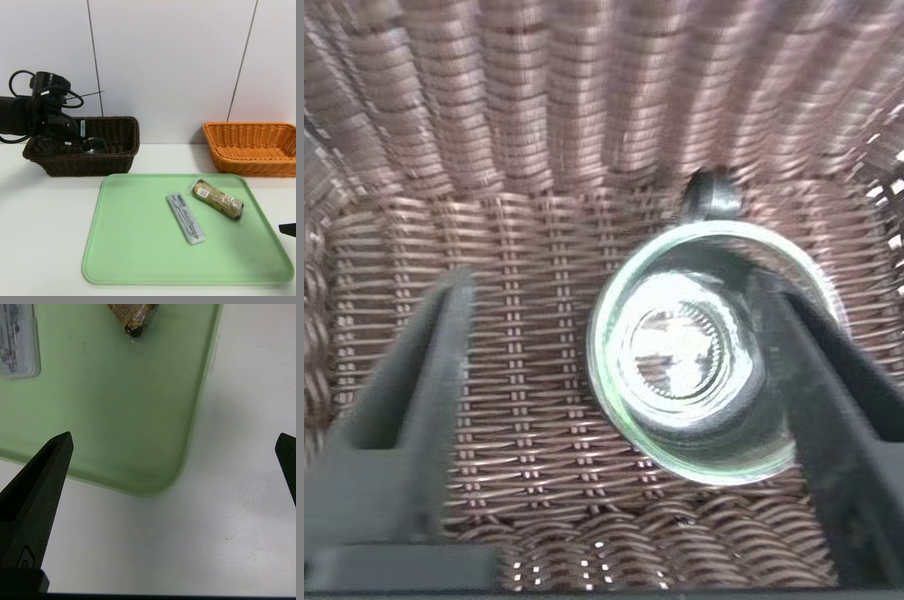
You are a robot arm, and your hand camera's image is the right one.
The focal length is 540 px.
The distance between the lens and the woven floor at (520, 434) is 200 millimeters.
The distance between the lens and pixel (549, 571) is 168 millimeters.
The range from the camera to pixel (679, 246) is 182 millimeters.
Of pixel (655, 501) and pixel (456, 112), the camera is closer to pixel (456, 112).
